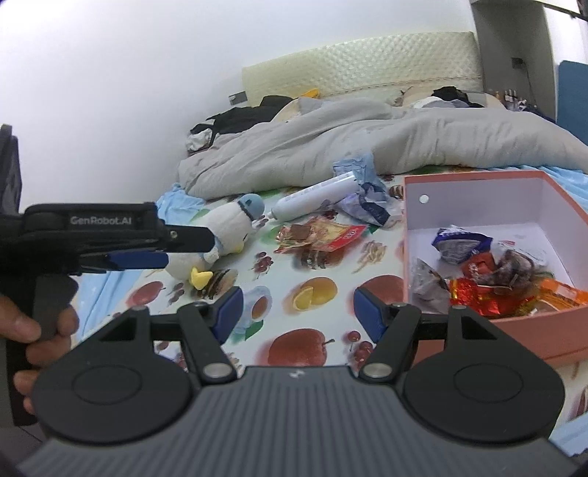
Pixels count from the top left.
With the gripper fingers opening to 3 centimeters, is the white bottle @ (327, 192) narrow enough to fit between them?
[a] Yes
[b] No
[b]
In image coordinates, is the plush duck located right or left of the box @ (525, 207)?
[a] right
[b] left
[b]
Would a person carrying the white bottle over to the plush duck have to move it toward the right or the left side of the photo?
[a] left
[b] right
[a]
